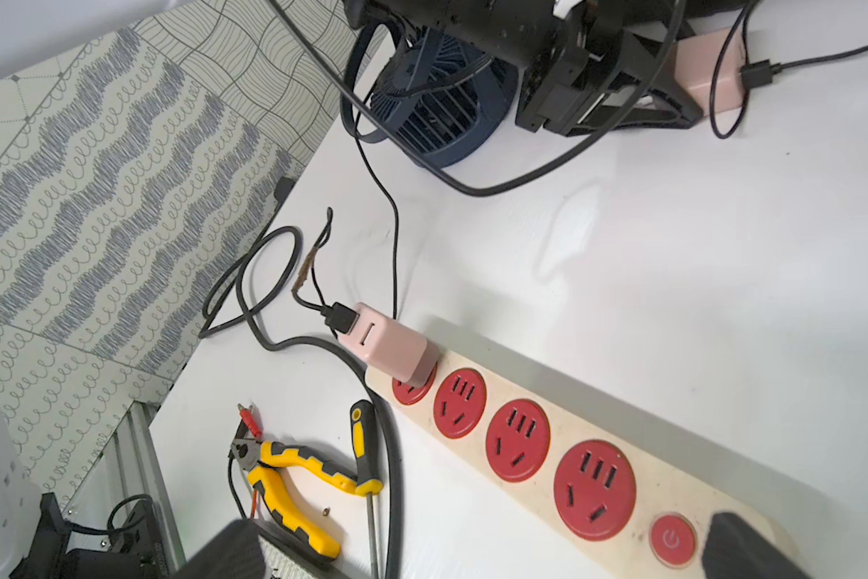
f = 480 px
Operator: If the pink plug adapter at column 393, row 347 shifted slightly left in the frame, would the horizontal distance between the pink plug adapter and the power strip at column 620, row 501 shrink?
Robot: no
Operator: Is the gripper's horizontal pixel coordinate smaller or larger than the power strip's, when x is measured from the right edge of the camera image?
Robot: larger
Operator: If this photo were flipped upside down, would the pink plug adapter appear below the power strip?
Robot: yes
